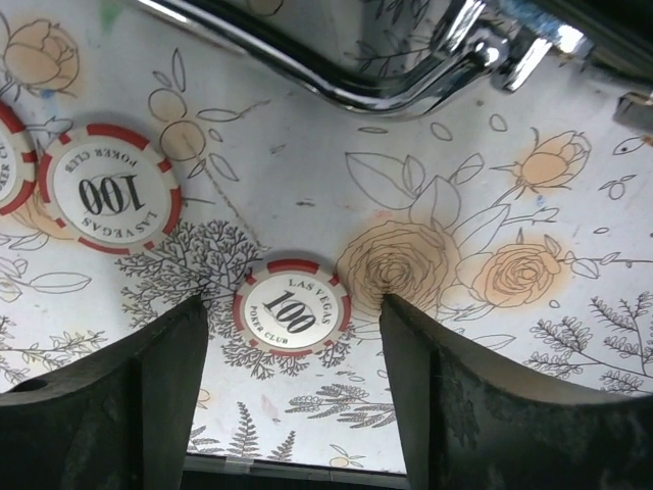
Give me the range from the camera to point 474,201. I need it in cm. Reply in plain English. The camera is separated from point 474,201 by 13.6 cm.
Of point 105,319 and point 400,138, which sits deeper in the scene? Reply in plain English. Comparing how far point 105,319 and point 400,138 are from the camera, the farther is point 105,319.
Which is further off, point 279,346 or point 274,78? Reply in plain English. Comparing point 279,346 with point 274,78, the object at greater depth is point 279,346.
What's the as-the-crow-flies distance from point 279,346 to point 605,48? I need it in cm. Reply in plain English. Taking depth into account, point 279,346 and point 605,48 are 12.6 cm apart.
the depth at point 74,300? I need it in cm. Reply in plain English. The image puts point 74,300 at a depth of 14.3 cm.
